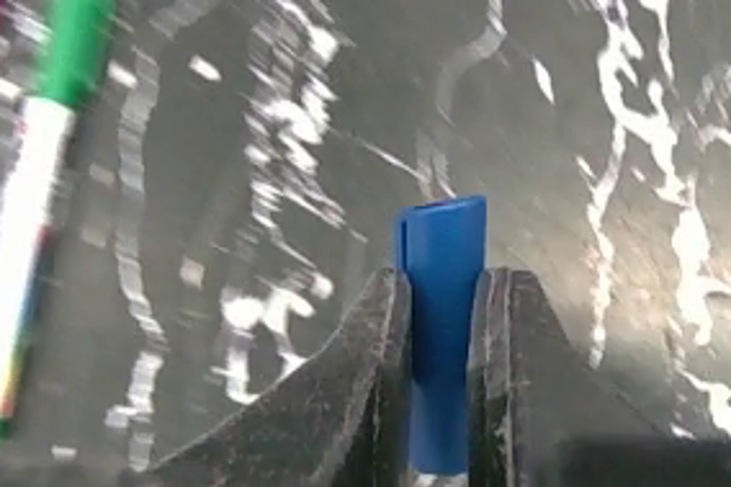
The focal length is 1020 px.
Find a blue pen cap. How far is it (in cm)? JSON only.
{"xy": [441, 235], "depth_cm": 13.9}
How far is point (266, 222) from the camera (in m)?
0.292
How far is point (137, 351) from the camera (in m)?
0.290
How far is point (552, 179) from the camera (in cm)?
28.3
